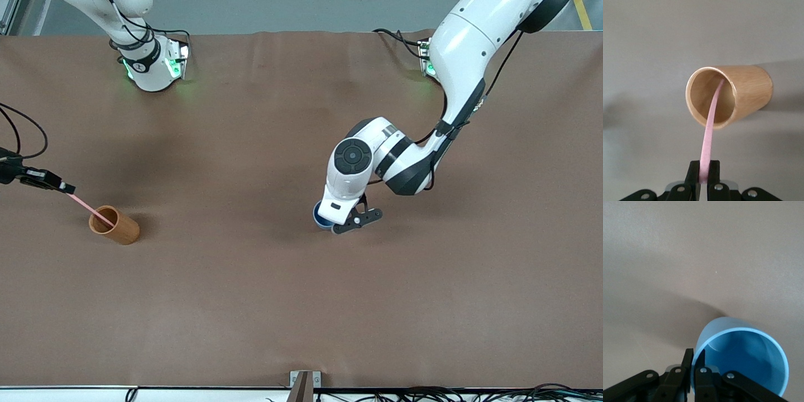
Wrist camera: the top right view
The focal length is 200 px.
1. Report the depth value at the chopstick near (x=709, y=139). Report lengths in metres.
Around 0.178 m.
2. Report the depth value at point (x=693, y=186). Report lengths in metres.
Around 0.126 m.
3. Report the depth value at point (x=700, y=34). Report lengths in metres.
Around 0.393 m.
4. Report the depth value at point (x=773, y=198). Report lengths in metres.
Around 0.103 m.
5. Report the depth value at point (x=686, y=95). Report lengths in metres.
Around 0.299 m.
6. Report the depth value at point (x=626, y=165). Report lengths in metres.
Around 0.635 m.
